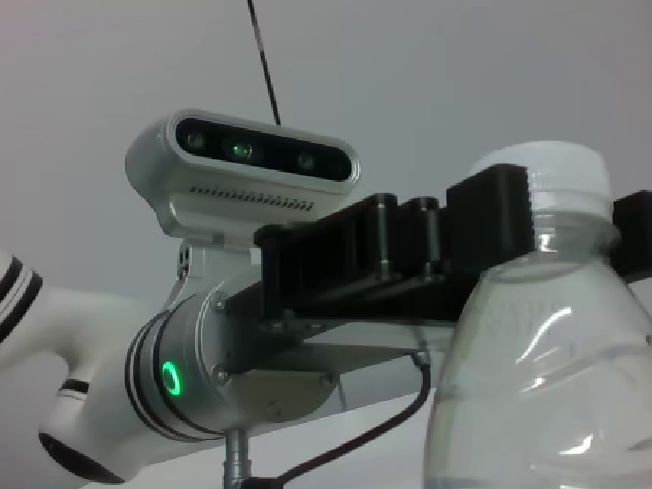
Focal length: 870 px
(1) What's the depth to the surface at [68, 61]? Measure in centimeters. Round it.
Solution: 70
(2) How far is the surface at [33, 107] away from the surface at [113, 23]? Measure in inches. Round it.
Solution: 4
